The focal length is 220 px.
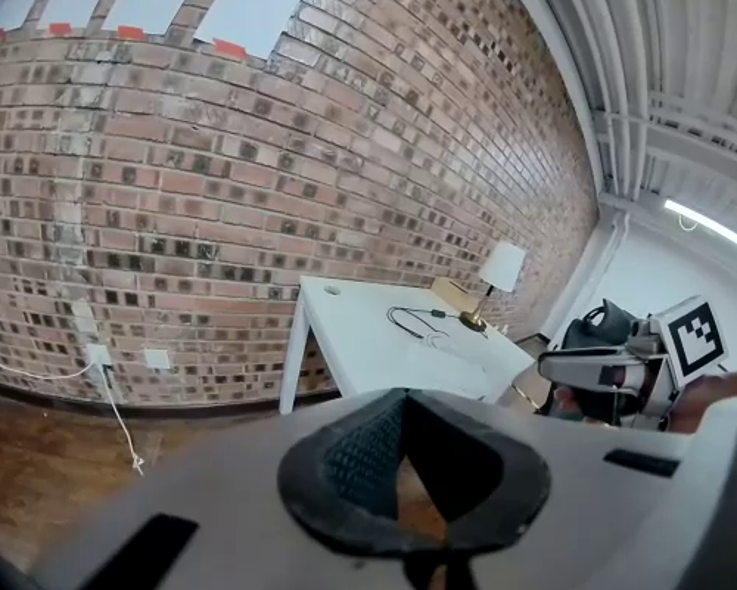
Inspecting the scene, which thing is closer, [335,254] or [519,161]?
[335,254]

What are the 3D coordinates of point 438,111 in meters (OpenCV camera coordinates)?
(0.241, -0.687, 0.648)

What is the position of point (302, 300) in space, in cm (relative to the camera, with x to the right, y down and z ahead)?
(-22.0, 1.8, 74.5)

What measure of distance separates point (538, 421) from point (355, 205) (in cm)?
76.8

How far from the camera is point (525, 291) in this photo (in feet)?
6.269

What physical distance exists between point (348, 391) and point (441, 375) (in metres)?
0.237

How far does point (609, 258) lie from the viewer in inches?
87.47

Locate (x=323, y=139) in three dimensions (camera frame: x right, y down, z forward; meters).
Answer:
(-0.145, -0.455, 0.573)

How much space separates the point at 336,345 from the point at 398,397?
0.432 meters

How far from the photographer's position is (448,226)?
978mm

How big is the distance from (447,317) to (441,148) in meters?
0.694

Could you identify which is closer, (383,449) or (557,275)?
(383,449)

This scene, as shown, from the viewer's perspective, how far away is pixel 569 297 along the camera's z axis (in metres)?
2.808

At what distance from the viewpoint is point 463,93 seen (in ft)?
2.076

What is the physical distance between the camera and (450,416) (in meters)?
0.079

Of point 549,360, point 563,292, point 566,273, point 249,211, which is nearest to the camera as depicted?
point 549,360

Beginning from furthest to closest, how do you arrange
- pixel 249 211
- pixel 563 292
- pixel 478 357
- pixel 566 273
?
pixel 563 292 → pixel 566 273 → pixel 478 357 → pixel 249 211

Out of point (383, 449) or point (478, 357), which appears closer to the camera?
point (383, 449)

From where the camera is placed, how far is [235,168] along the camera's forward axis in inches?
20.41

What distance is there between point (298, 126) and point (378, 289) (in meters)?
0.634

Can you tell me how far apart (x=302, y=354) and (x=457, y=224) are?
3.025 ft

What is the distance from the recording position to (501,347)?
2.566ft

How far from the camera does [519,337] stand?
2690 mm
